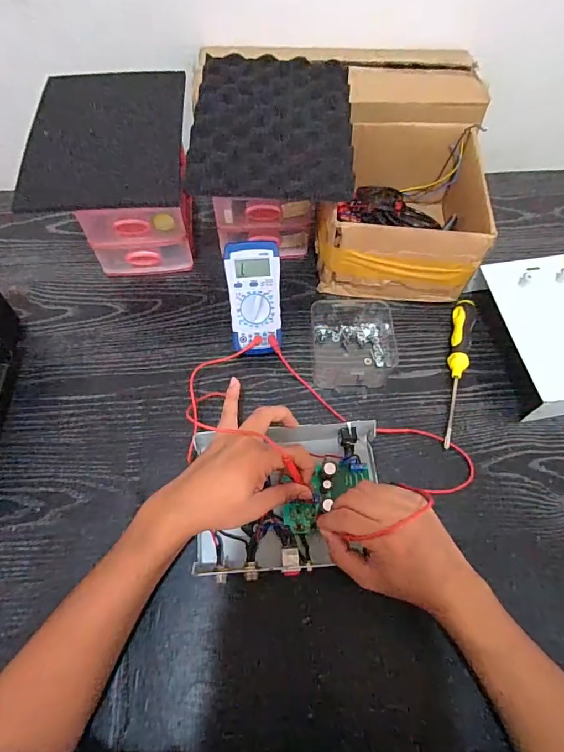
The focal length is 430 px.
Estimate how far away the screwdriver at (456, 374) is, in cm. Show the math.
Edges: (463, 298), (448, 449)
True span across the view ≈ 19.7 cm
Span in the image = √((463 − 448)² + (449 − 298)²) = 152 px
Depth = focal length × true span ÷ span in the image = 430 × 19.7 ÷ 152 = 55.7 cm
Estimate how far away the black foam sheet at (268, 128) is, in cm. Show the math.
Edges: (191, 128), (352, 128)
True span across the view ≈ 20.0 cm
Span in the image = 352 − 191 = 161 px
Depth = focal length × true span ÷ span in the image = 430 × 20.0 ÷ 161 = 53.4 cm
